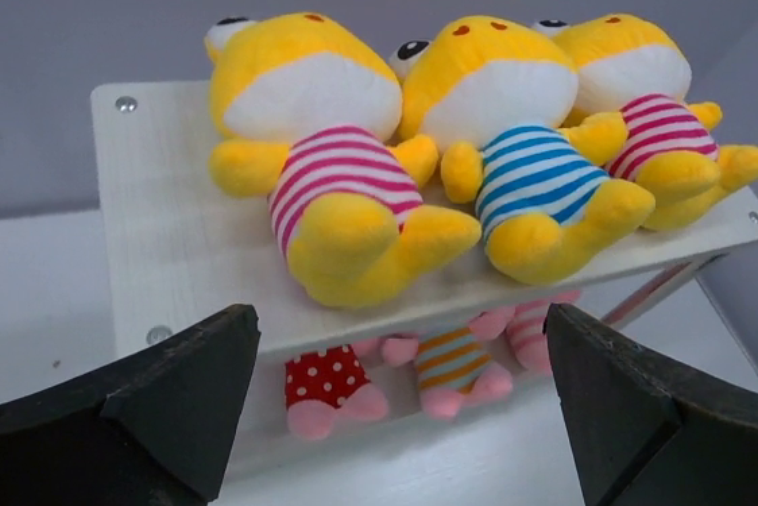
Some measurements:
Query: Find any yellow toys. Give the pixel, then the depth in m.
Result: 340,180, 0.252 m
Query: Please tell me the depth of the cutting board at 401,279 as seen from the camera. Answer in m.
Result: not found
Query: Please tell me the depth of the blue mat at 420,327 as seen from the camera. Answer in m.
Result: not in the image
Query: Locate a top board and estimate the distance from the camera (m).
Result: 155,234, 0.283 m
